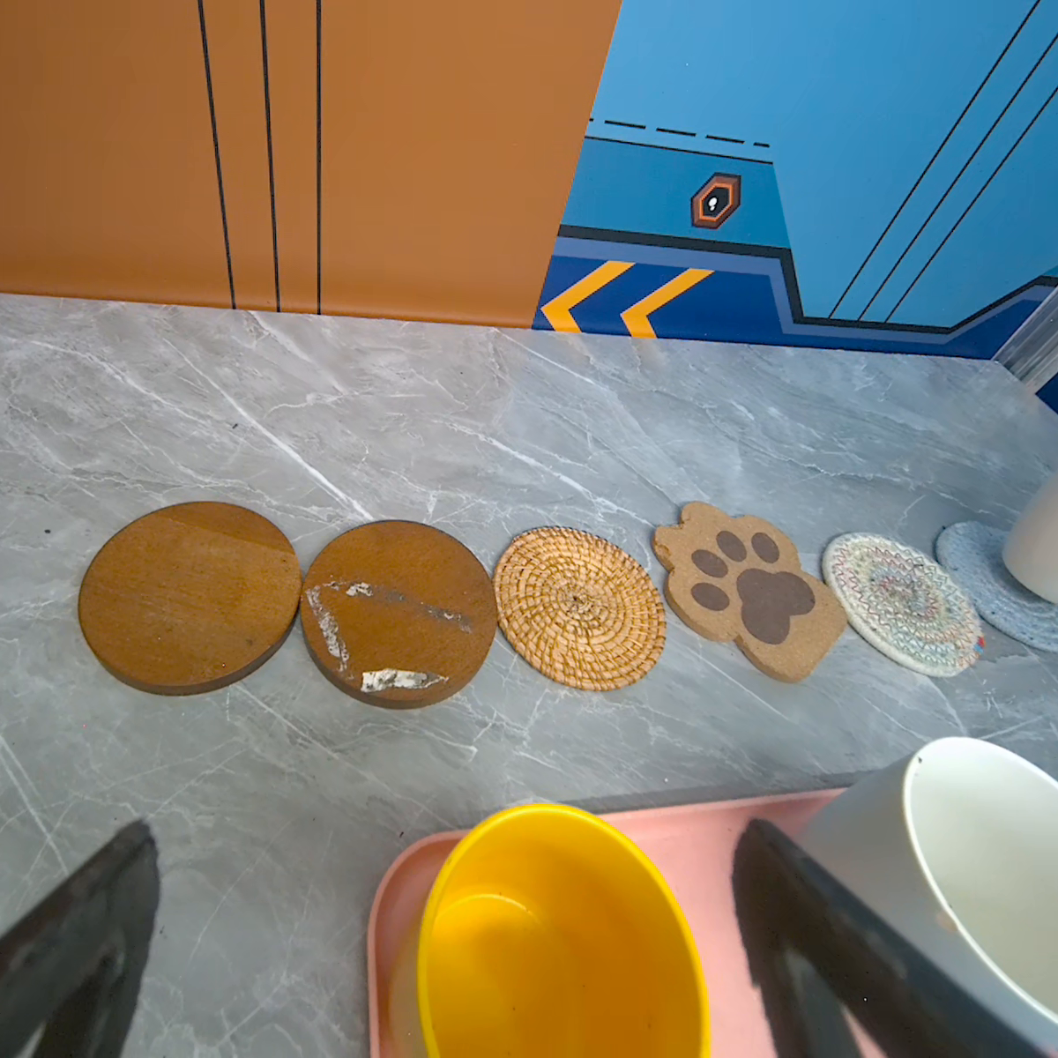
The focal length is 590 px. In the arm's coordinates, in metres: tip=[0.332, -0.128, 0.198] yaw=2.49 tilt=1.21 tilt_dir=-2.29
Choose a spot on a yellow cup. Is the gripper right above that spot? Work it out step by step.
Yellow cup: pixel (548, 964)
Going straight down, the gripper lands at: (354, 1004)
Error right in the image ≈ 0.074 m
Error up in the image ≈ 0.011 m
Image right, in the arm's axes = (cos(yaw), sin(yaw)) = (cos(2.49), sin(2.49)) = (-0.795, 0.606)
Image up, in the arm's axes = (-sin(yaw), cos(yaw)) = (-0.606, -0.795)
Move = error right × image right + error up × image up = 0.074 × (-0.795, 0.606) + 0.011 × (-0.606, -0.795) = (-0.065, 0.036) m
New position = tip + move = (0.332, -0.128) + (-0.065, 0.036) = (0.267, -0.092) m
Length of the move = √((-0.065)² + 0.036²) = 0.074 m
Lined up (within 0.02 m)? 0.074 ≥ 0.02, so no
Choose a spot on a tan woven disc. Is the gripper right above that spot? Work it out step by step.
Tan woven disc: pixel (584, 619)
Going straight down, the gripper lands at: (354, 1004)
Error right in the image ≈ 0.117 m
Error up in the image ≈ 0.168 m
Image right, in the arm's axes = (cos(yaw), sin(yaw)) = (cos(2.49), sin(2.49)) = (-0.795, 0.606)
Image up, in the arm's axes = (-sin(yaw), cos(yaw)) = (-0.606, -0.795)
Move = error right × image right + error up × image up = 0.117 × (-0.795, 0.606) + 0.168 × (-0.606, -0.795) = (-0.195, -0.063) m
New position = tip + move = (0.332, -0.128) + (-0.195, -0.063) = (0.137, -0.191) m
Length of the move = √((-0.195)² + (-0.063)²) = 0.205 m
Lined up (within 0.02 m)? 0.205 ≥ 0.02, so no
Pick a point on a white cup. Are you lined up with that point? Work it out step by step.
White cup: pixel (959, 843)
Going straight down, the gripper lands at: (354, 1004)
Error right in the image ≈ 0.230 m
Error up in the image ≈ 0.042 m
Image right, in the arm's axes = (cos(yaw), sin(yaw)) = (cos(2.49), sin(2.49)) = (-0.795, 0.606)
Image up, in the arm's axes = (-sin(yaw), cos(yaw)) = (-0.606, -0.795)
Move = error right × image right + error up × image up = 0.230 × (-0.795, 0.606) + 0.042 × (-0.606, -0.795) = (-0.208, 0.106) m
New position = tip + move = (0.332, -0.128) + (-0.208, 0.106) = (0.124, -0.022) m
Length of the move = √((-0.208)² + 0.106²) = 0.233 m
Lined up (within 0.02 m)? 0.233 ≥ 0.02, so no
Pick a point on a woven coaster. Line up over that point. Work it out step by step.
Woven coaster: pixel (906, 604)
Going straight down, the gripper lands at: (354, 1004)
Error right in the image ≈ 0.349 m
Error up in the image ≈ 0.201 m
Image right, in the arm's axes = (cos(yaw), sin(yaw)) = (cos(2.49), sin(2.49)) = (-0.795, 0.606)
Image up, in the arm's axes = (-sin(yaw), cos(yaw)) = (-0.606, -0.795)
Move = error right × image right + error up × image up = 0.349 × (-0.795, 0.606) + 0.201 × (-0.606, -0.795) = (-0.399, 0.052) m
New position = tip + move = (0.332, -0.128) + (-0.399, 0.052) = (-0.067, -0.076) m
Length of the move = √((-0.399)² + 0.052²) = 0.402 m
Lined up before the move (within 0.02 m)? 0.402 ≥ 0.02, so no
